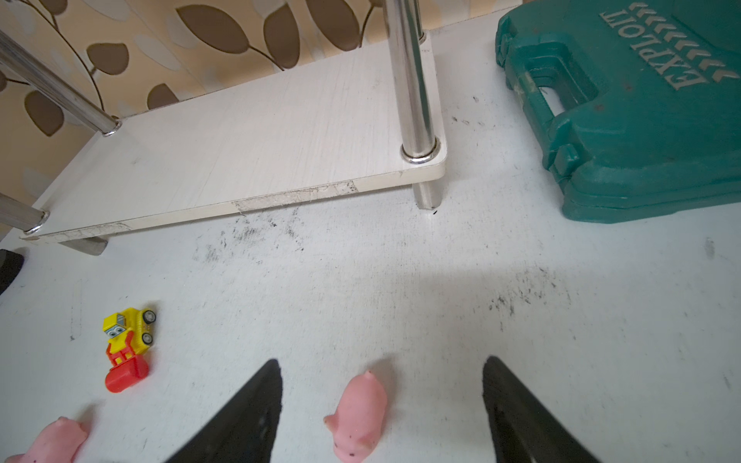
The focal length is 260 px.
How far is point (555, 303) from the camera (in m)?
0.19
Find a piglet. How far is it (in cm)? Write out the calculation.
Pixel: (356, 421)
Endpoints: (338, 404), (380, 433)
Size in pixels = √((380 - 338)² + (433 - 404)²) = 51 px
True size ≈ 3.2 cm
Distance from the camera = focal length · true size / size in pixels = 260 · 3.2 / 51 = 16.3 cm
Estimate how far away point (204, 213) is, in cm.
26.2
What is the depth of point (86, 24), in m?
0.46
